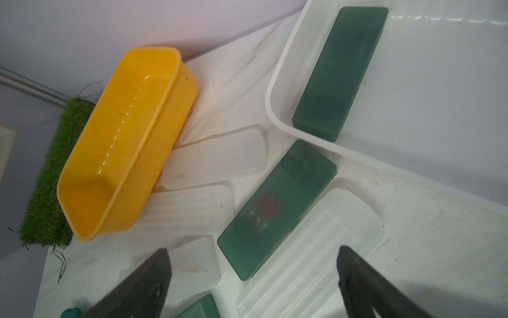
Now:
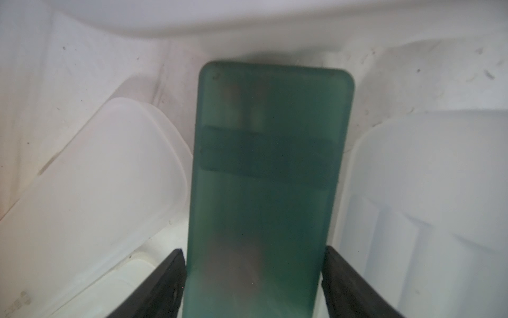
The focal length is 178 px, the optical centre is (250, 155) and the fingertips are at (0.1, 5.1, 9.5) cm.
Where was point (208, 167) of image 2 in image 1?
[282, 166]
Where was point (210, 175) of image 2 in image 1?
[281, 168]
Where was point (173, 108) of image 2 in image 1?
[268, 140]
